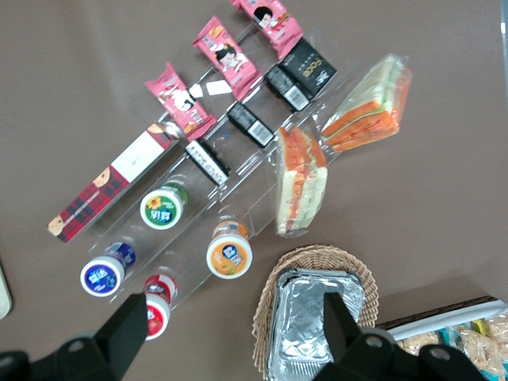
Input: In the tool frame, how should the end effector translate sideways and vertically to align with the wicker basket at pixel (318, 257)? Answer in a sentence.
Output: The alignment correction needed for the wicker basket at pixel (318, 257) in the gripper frame is 12.2cm right and 12.5cm down.
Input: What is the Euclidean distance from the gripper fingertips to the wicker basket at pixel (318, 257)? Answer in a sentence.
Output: The wicker basket at pixel (318, 257) sits 44.2cm from the gripper's fingertips.
